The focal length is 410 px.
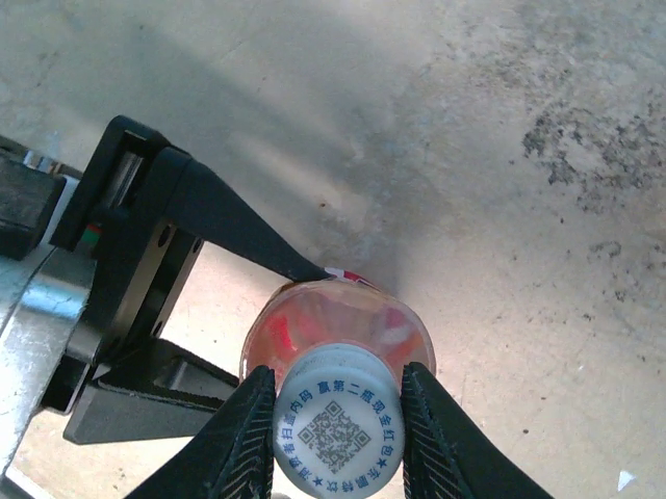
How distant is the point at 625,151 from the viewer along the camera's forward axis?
0.28m

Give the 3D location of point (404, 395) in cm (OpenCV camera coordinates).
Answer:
(1.6, 3.3, 9.0)

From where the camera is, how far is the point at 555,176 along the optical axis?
0.902ft

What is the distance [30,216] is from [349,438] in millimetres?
75

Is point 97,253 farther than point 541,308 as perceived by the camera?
No

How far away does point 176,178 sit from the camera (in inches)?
4.89

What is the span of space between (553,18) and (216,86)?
0.24 meters

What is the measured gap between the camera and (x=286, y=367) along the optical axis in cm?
12.2

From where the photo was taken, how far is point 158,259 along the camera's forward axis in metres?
0.14

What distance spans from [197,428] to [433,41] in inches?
10.87

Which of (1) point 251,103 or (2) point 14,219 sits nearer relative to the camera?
(2) point 14,219

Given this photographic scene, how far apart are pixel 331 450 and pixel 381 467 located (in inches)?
0.45

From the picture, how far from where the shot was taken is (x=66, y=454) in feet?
0.89

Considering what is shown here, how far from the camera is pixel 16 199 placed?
7.1 cm

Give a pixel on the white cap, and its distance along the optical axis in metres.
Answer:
[335, 417], 0.086 metres

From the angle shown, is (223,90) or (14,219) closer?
(14,219)

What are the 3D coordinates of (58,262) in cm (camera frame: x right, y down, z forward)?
(-5.3, 0.3, 7.8)

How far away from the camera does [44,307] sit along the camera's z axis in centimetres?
6.7
